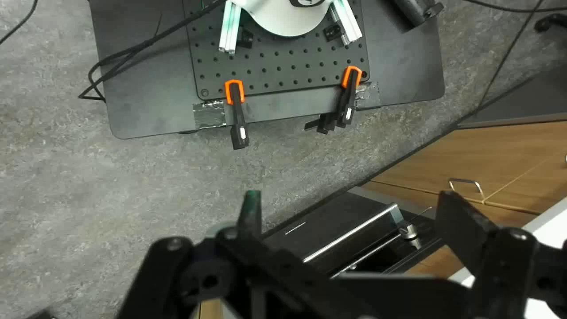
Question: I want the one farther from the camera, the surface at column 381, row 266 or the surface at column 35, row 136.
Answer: The surface at column 35, row 136.

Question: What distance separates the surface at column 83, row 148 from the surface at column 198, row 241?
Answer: 0.57 m.

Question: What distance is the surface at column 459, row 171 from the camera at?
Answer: 0.94 m.

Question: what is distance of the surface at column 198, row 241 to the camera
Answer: 1.34 m.

